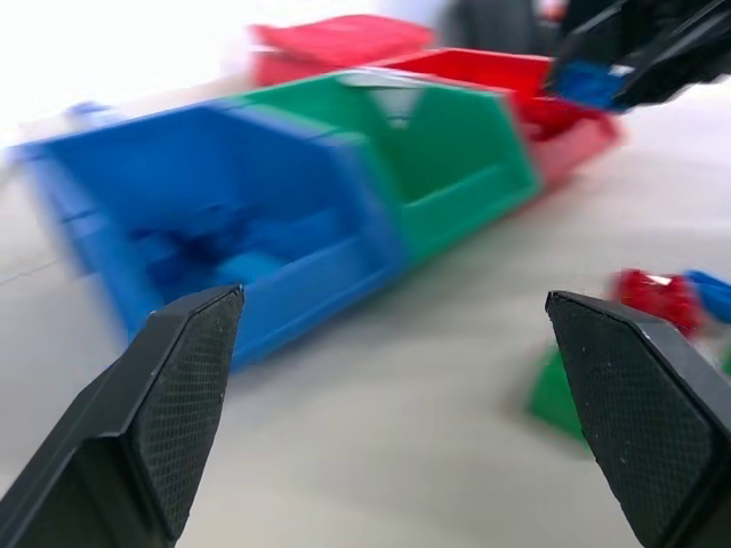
(1) Can you tell how far the point at 214,208 is from the camera?
A) 0.63 meters B) 0.42 meters C) 0.29 meters
Solution: C)
(2) How far is the point at 688,360 from me, looking through this camera?
A) 0.12 meters B) 0.07 meters
Solution: B)
(3) What's the straight distance from the point at 647,343 over to the point at 388,222?
A) 0.09 meters B) 0.15 meters
Solution: B)
